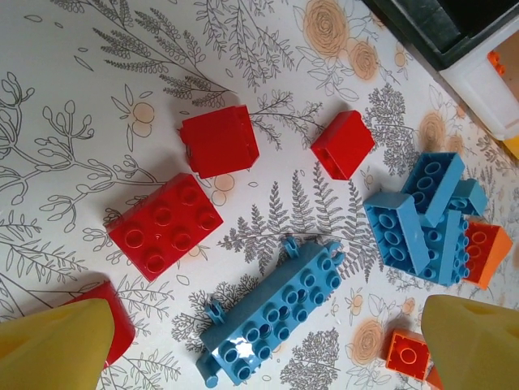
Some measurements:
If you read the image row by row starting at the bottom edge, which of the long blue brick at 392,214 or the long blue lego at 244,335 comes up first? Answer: the long blue lego
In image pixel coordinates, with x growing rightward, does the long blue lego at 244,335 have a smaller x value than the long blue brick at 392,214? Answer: yes
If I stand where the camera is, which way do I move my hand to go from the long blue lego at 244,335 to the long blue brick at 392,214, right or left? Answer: right
